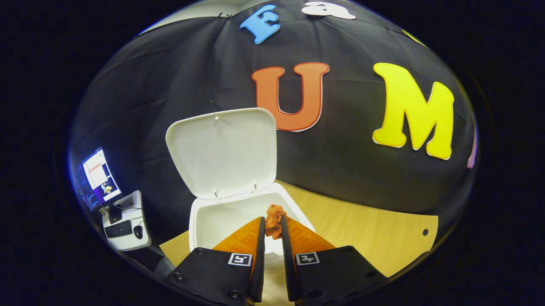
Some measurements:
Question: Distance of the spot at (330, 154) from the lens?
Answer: 48 centimeters.

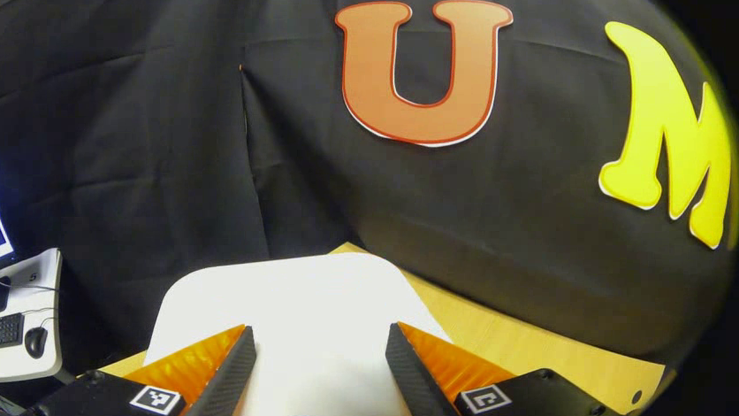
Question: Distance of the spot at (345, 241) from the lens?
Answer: 70 centimeters.

